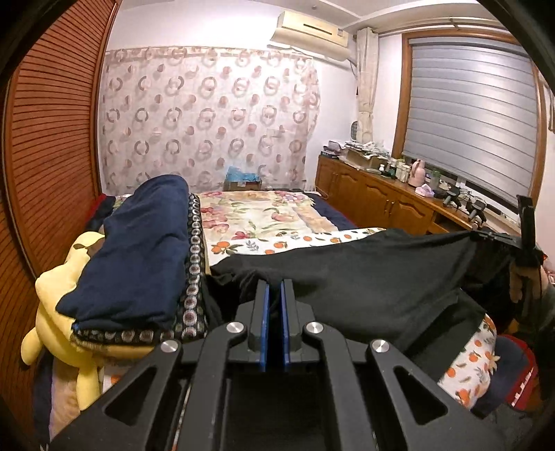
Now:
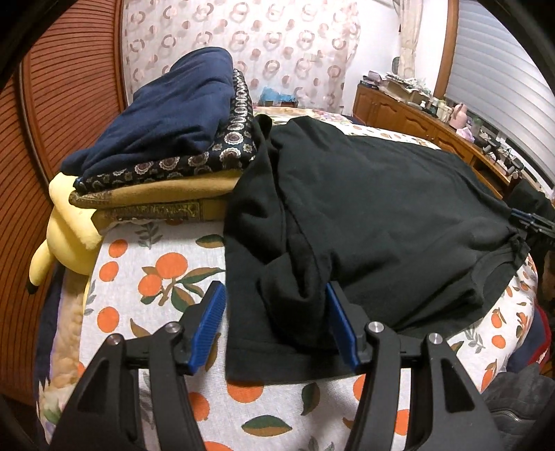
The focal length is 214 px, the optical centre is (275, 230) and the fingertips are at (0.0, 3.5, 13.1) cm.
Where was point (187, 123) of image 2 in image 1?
[154, 307]
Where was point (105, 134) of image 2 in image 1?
[86, 278]
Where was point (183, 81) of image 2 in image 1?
[144, 230]
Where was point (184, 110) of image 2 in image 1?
[149, 288]
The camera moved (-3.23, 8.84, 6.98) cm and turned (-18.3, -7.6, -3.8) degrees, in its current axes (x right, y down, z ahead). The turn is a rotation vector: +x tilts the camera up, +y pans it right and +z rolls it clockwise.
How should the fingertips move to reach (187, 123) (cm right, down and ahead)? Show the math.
Same point in image 1: (154, 307)
Lens distortion: too large to triangulate
Depth by eye ≈ 13.8 cm
Right of the camera ≈ -6.7 cm
Down from the camera ≈ -8.2 cm
Offset = (right, down, depth) - fingertips = (-6.7, -8.2, 13.8) - (0.0, 3.5, 13.1) = (-6.7, -11.7, 0.7) cm
Between the fingers? no
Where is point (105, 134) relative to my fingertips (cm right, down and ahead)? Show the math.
Same point in image 1: (86, 278)
Lens distortion: too large to triangulate
Depth by eye ≈ 16.4 cm
Right of the camera ≈ -19.2 cm
Down from the camera ≈ -10.9 cm
Offset = (right, down, depth) - fingertips = (-19.2, -10.9, 16.4) - (0.0, 3.5, 13.1) = (-19.2, -14.4, 3.3) cm
Between the fingers? no
